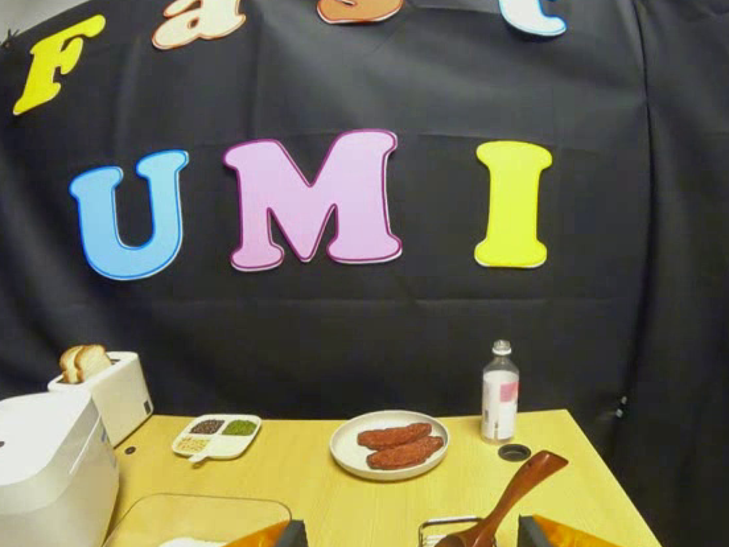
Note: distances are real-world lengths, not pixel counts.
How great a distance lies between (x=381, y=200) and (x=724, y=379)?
0.86 meters

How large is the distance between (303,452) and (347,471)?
0.11 meters

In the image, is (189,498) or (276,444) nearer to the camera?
(189,498)

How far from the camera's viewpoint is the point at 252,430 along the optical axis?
755 mm

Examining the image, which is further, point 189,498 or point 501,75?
point 501,75

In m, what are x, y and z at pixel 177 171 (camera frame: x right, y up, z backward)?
(-0.410, 0.267, -0.852)

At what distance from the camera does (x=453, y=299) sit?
0.91 metres

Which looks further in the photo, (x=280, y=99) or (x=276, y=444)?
(x=280, y=99)

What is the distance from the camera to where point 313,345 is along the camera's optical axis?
2.995 feet

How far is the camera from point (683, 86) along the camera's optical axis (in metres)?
0.75

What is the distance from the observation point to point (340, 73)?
2.794ft

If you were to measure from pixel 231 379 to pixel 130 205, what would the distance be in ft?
1.68

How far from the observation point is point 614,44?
874 mm

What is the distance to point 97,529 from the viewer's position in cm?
38.1

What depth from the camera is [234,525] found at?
0.47m

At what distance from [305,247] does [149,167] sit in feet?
1.38

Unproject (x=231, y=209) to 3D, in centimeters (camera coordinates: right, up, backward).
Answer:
(-28.3, 16.1, -87.3)
